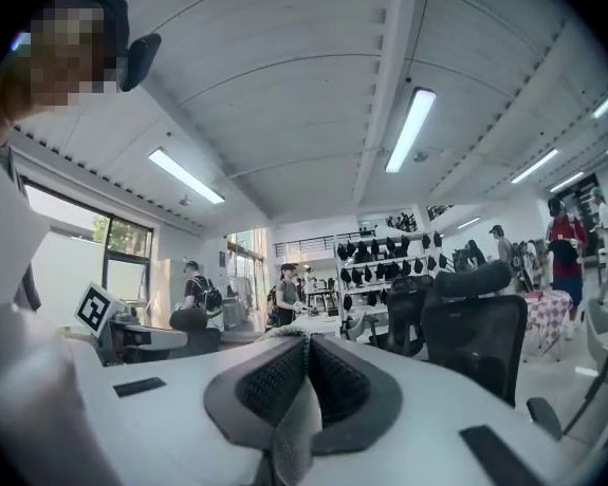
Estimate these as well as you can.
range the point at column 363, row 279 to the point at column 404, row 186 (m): 2.12
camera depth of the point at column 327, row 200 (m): 3.29
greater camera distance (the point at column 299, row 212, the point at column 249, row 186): point at column 299, row 212
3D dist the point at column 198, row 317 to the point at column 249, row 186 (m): 2.12
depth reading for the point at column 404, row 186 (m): 2.87
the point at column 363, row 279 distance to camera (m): 2.49
